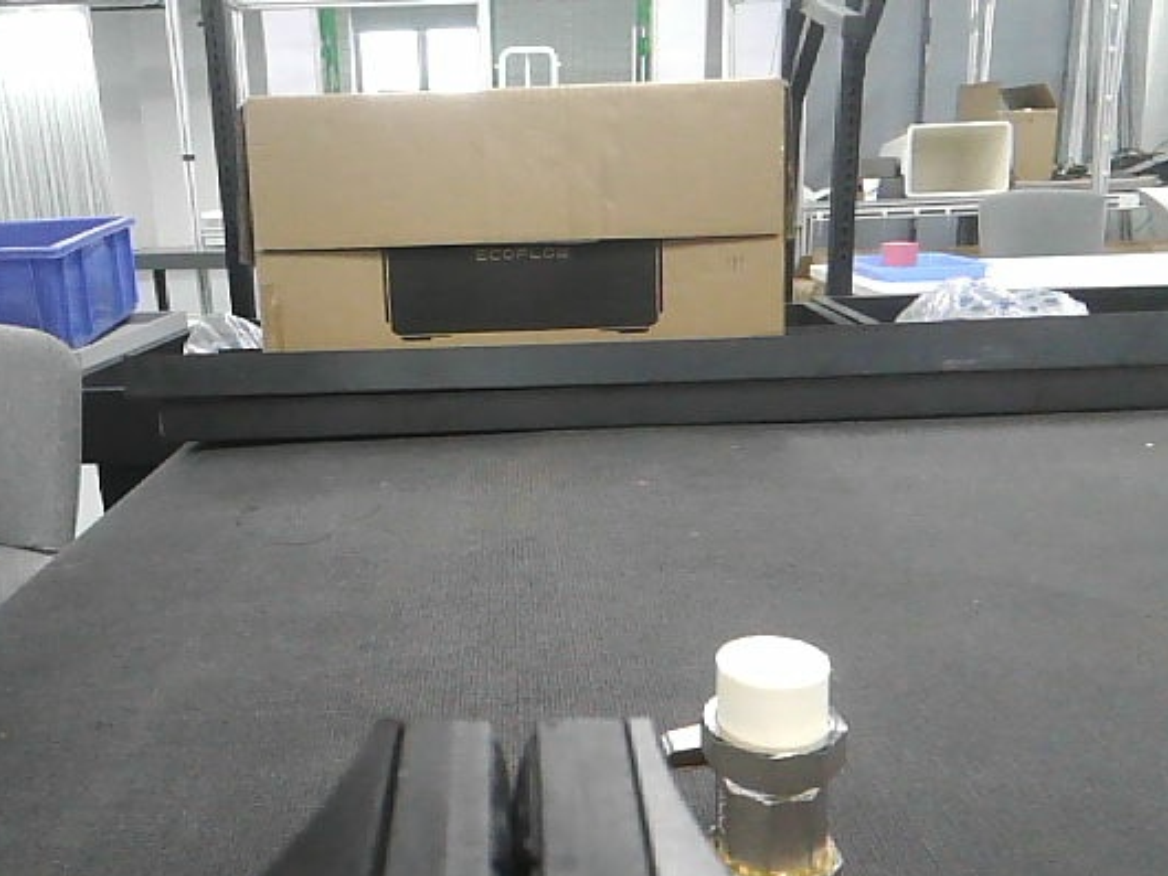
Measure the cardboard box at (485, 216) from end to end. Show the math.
Physical size ~ 45.1 cm
Opposite edges: (255, 224), (785, 207)
Apparent size = sqrt((785 - 255)**2 + (224 - 207)**2) = 530 px
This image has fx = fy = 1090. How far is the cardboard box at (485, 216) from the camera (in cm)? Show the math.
Depth = focal length * physical size / apparent size = 1090 * 45.1 / 530 = 92.8 cm
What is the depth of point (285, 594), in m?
0.62
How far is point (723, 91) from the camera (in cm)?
93.1
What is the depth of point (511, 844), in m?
0.09
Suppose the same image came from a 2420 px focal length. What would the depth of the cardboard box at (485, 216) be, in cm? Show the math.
Depth = focal length * physical size / apparent size = 2420 * 45.1 / 530 = 205.9 cm
